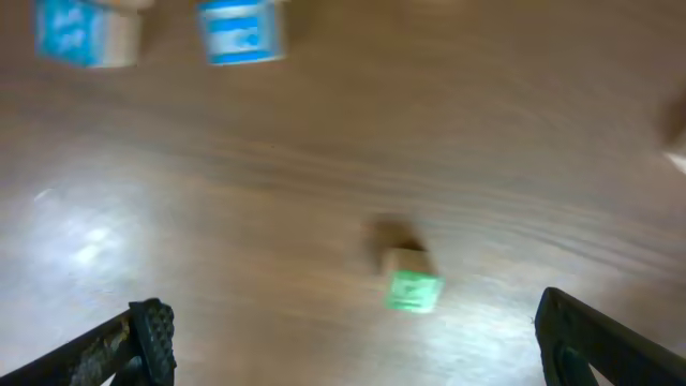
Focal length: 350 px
distance camera to the table @ [269, 193]: 24 cm.
camera depth of the spot at [301, 78]: 22 cm.
distance camera to the spot at [334, 153]: 23 cm.
